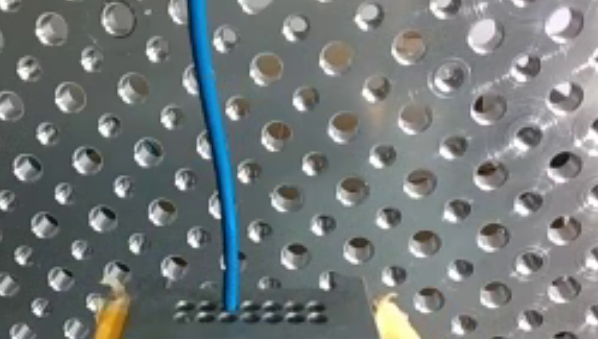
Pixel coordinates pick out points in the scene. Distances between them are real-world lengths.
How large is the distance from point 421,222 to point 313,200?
0.034 metres

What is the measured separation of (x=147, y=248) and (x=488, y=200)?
10.8 centimetres

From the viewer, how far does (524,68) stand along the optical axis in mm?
209

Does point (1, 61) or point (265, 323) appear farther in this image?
point (1, 61)

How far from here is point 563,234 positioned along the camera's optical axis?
0.225 meters

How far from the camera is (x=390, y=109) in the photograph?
214mm

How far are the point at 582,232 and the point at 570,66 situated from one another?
0.166ft

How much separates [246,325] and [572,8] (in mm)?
137

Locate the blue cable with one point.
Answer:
(219, 138)

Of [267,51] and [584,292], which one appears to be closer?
[267,51]

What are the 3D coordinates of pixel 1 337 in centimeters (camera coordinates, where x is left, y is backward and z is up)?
(10.6, -24.6, -6.0)

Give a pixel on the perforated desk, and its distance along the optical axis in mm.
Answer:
(541, 162), 217 mm

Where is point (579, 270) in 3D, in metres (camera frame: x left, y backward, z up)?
(-0.086, -0.228, -0.031)

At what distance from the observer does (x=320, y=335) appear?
0.370 ft

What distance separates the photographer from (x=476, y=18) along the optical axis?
0.671 feet

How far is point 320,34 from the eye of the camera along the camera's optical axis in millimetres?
207

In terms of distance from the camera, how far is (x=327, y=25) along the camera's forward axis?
0.207 m

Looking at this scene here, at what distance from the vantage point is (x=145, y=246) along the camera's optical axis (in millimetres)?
234
